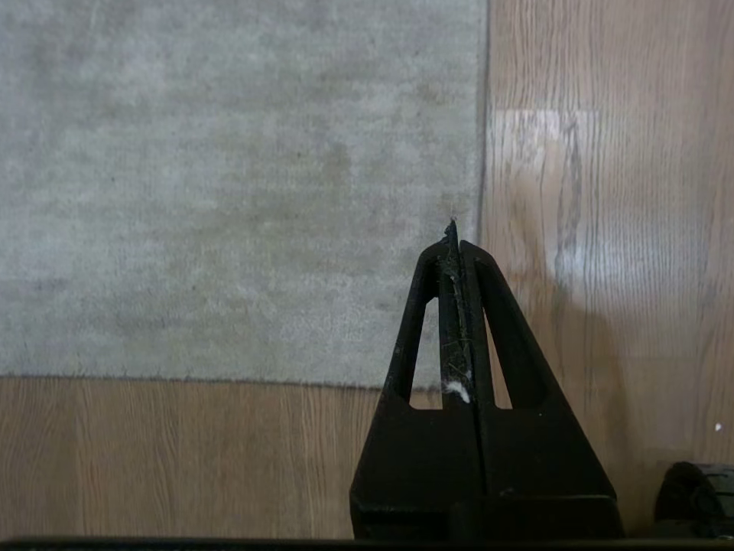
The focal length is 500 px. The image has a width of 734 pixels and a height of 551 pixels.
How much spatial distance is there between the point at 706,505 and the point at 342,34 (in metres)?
0.661

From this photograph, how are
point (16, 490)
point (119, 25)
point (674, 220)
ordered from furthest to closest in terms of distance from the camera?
point (16, 490) > point (119, 25) > point (674, 220)

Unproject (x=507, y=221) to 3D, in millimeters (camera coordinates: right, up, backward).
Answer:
(170, 65, -586)

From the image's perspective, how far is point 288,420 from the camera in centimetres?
62.0

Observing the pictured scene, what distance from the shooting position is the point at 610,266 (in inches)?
22.59

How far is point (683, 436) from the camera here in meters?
0.569

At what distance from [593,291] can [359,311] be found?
0.283 meters

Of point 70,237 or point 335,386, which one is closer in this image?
point 335,386

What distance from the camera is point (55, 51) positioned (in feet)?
2.054

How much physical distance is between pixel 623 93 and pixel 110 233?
0.643 meters

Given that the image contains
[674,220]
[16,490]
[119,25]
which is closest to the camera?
[674,220]

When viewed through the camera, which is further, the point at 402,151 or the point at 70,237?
the point at 70,237

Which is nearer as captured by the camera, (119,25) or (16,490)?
(119,25)

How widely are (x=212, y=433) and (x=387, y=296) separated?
0.279 m

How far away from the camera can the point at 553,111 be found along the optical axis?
0.577 m

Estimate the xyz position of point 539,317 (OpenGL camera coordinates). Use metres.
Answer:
(0.210, -0.052, -0.584)

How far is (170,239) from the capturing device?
0.621 m

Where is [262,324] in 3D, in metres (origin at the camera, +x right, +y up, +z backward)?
(-0.123, -0.059, -0.608)

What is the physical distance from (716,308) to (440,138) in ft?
1.292

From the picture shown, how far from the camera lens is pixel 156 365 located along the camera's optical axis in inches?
24.77

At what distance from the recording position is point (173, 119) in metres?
0.617

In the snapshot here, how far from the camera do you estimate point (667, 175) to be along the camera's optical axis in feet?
1.851

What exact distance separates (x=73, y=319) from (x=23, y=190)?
16.6 centimetres
